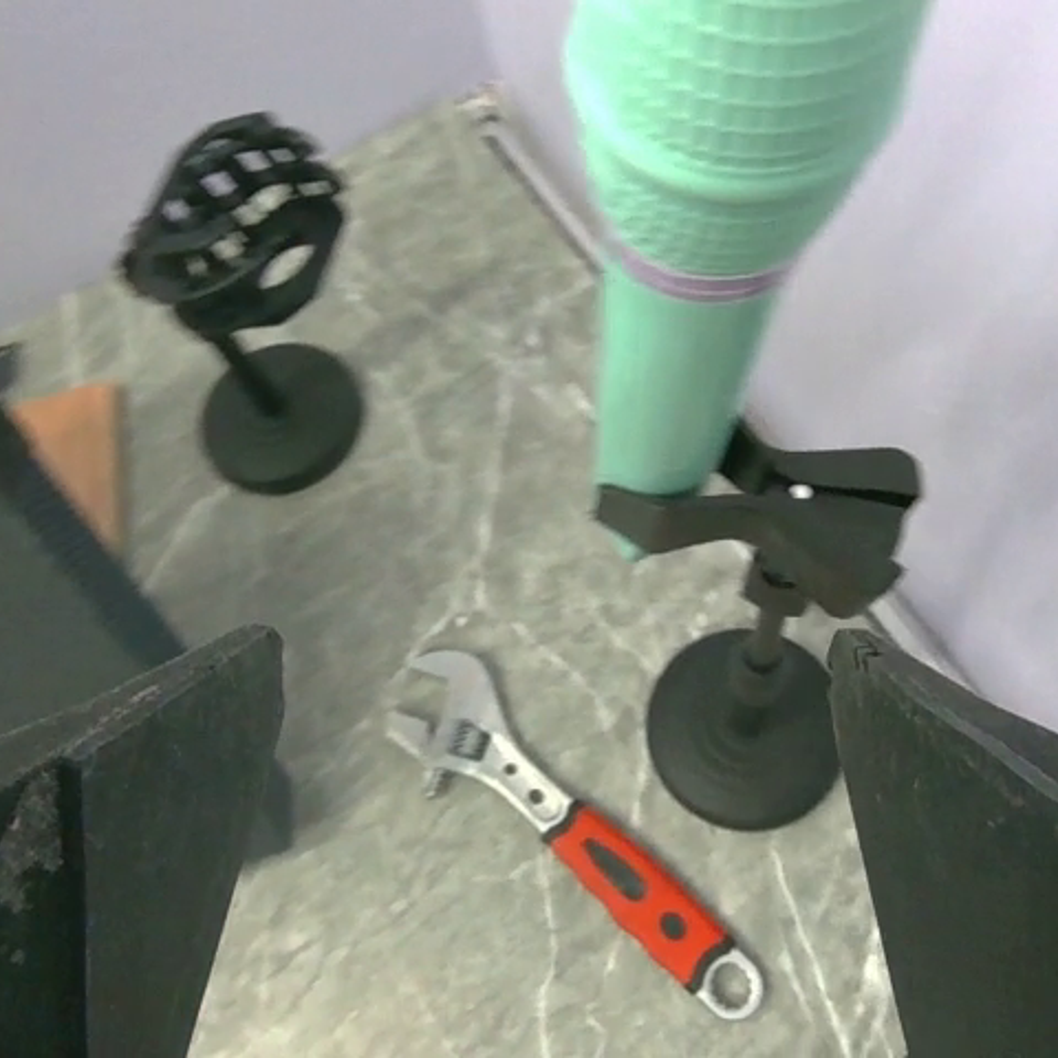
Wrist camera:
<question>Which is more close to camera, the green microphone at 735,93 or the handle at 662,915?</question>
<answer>green microphone</answer>
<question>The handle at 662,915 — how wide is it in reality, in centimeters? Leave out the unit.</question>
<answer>3.5</answer>
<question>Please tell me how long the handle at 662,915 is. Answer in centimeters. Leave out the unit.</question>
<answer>13.1</answer>
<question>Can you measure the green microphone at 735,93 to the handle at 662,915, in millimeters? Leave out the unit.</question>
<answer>452</answer>
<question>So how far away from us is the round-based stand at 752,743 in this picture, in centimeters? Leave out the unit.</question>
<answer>51.1</answer>
